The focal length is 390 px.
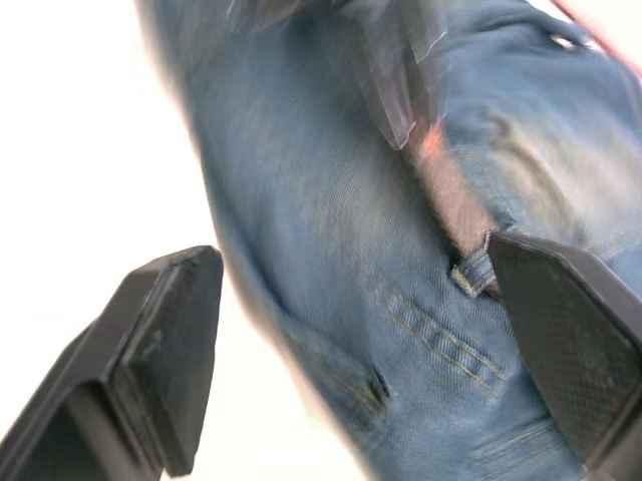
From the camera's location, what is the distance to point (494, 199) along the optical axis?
206 mm

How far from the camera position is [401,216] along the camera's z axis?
17.9 cm

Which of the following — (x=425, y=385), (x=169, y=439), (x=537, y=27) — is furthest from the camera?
(x=537, y=27)

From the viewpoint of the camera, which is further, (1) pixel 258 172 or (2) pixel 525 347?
(1) pixel 258 172

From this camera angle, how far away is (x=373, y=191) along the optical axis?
0.594 ft

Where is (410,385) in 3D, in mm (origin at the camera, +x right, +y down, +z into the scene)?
(35, 60, 157)

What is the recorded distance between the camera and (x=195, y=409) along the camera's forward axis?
0.075 m

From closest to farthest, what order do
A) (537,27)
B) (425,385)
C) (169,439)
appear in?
(169,439), (425,385), (537,27)

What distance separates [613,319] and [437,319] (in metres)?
0.106

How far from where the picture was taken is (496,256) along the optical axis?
0.096 metres

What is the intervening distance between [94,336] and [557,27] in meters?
0.387

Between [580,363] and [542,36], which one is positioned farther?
[542,36]

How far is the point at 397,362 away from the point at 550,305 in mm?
93

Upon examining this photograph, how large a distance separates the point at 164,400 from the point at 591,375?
7.1 centimetres

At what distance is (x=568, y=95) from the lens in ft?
0.977

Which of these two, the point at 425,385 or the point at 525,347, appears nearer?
the point at 525,347

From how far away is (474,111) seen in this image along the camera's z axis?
0.227 meters

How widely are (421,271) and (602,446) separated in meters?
0.110

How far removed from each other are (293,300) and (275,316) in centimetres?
1.1

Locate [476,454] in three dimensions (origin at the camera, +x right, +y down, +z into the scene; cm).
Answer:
(6.5, 9.3, 16.4)

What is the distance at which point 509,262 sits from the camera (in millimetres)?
90

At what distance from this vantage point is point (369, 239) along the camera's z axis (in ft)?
0.567

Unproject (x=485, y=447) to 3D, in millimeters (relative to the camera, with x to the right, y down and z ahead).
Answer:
(69, 90, 164)
